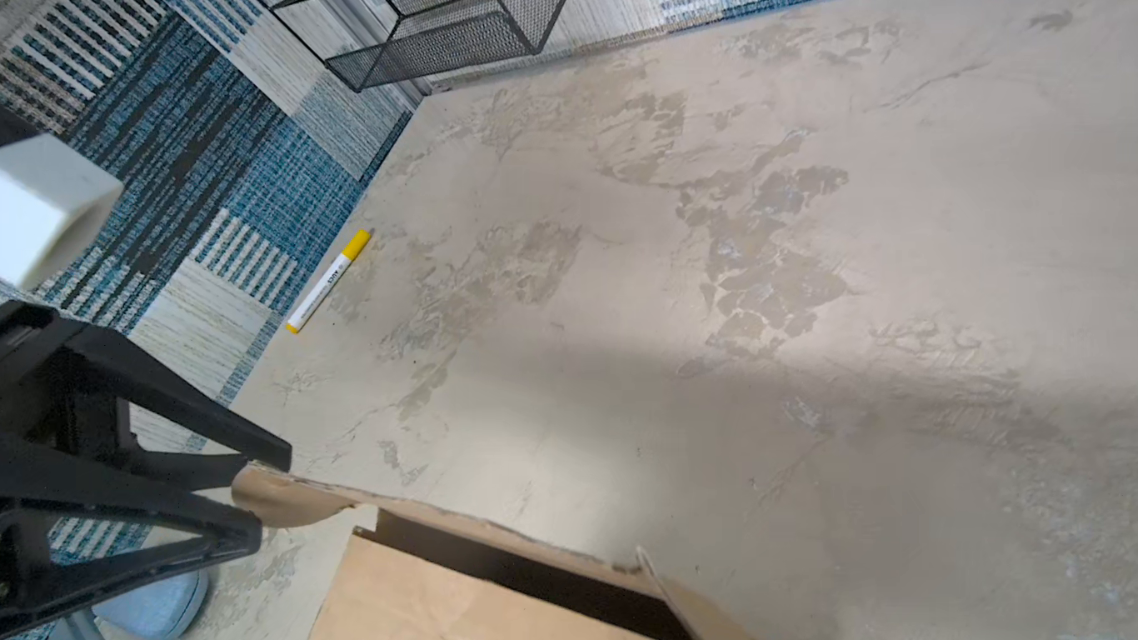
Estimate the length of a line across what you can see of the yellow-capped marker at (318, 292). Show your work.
Real size: about 14.4 cm
Edge pixels: (288, 331), (368, 231)
Size in the image = sqrt((368 - 288)^2 + (331 - 231)^2) = 128 px
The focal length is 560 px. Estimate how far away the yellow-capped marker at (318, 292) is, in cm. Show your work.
Distance from the camera = focal length * real size / size in the image = 560 * 14.4 / 128 = 63.0 cm
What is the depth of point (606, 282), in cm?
44.9
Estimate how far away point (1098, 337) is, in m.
0.269
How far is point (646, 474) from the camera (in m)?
0.353
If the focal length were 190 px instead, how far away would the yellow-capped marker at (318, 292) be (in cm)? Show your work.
Distance from the camera = focal length * real size / size in the image = 190 * 14.4 / 128 = 21.4 cm
